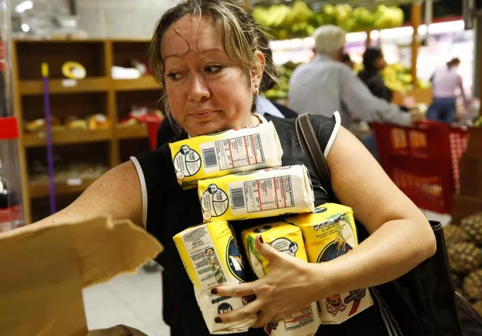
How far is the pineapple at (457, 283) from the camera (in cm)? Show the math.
Opposite edges: (454, 273), (459, 292)
Physical span ≈ 9.2 cm
Apparent span = sqrt((459 - 454)^2 + (292 - 273)^2) = 20 px
Focal length ≈ 520 px
Distance = focal length * physical span / apparent span = 520 * 9.2 / 20 = 239.2 cm
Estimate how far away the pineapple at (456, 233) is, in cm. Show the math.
Opposite edges: (445, 242), (465, 235)
Physical span ≈ 11.3 cm
Apparent span = sqrt((465 - 445)^2 + (242 - 235)^2) = 21 px
Distance = focal length * physical span / apparent span = 520 * 11.3 / 21 = 279.8 cm
